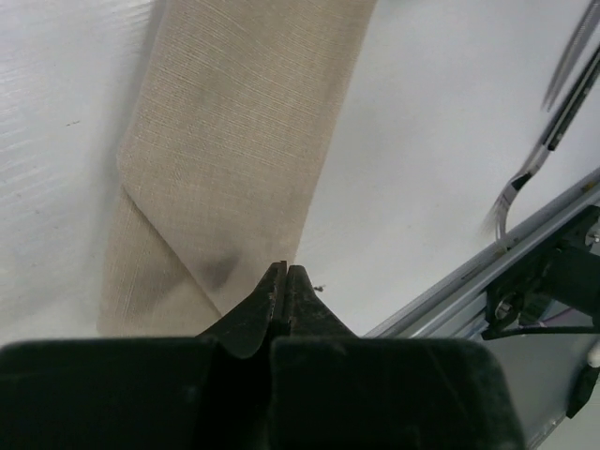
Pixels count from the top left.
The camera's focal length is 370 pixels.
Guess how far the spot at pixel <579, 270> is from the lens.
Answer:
I'd estimate 0.374 meters.
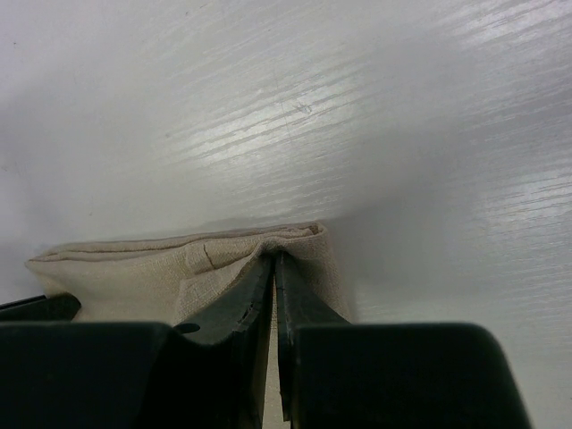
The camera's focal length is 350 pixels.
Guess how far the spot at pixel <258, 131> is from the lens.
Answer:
I'd estimate 0.138 meters.
